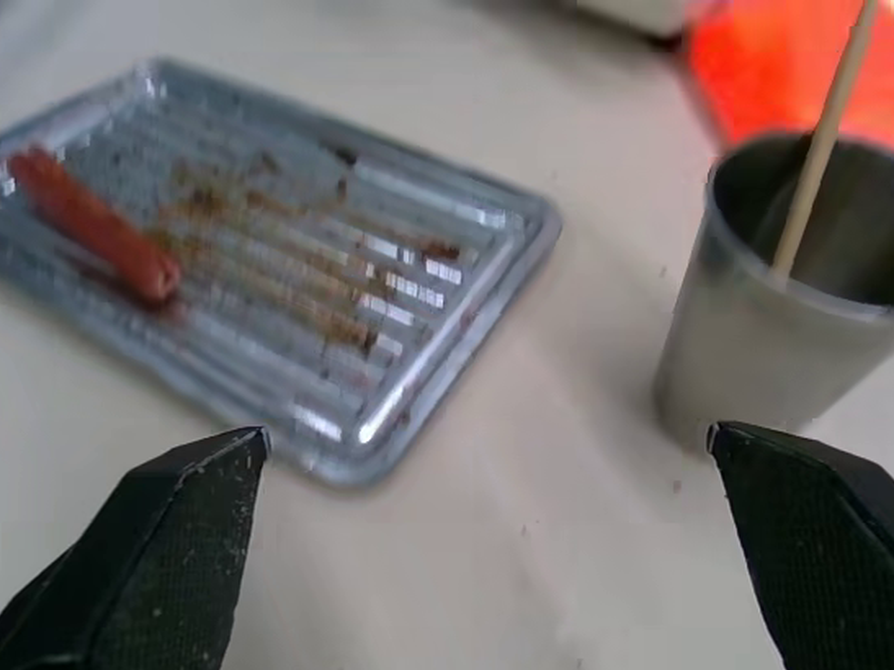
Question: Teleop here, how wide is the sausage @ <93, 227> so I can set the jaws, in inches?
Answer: About 0.7 in.

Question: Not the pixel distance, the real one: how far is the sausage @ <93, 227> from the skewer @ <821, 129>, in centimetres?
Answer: About 23.4 cm.

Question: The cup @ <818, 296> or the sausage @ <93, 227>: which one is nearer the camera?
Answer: The cup.

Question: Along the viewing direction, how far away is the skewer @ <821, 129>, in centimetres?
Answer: About 15.4 cm.

